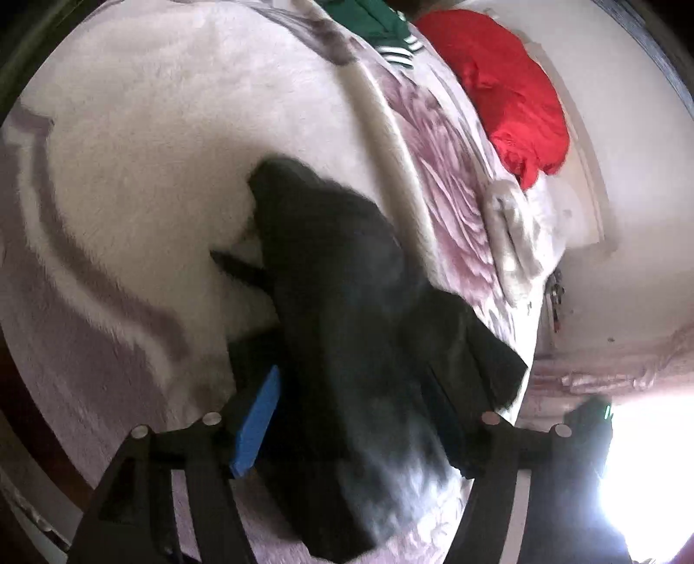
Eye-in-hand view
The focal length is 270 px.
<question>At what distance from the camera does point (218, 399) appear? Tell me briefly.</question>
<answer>Somewhere near 139 mm.</answer>
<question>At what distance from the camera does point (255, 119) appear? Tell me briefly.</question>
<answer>Somewhere near 170 mm.</answer>
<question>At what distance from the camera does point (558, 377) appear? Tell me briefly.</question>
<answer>Somewhere near 1095 mm.</answer>
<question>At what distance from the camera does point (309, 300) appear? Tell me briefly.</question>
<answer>Somewhere near 134 mm.</answer>
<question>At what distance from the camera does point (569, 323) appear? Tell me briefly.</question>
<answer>Somewhere near 1376 mm.</answer>
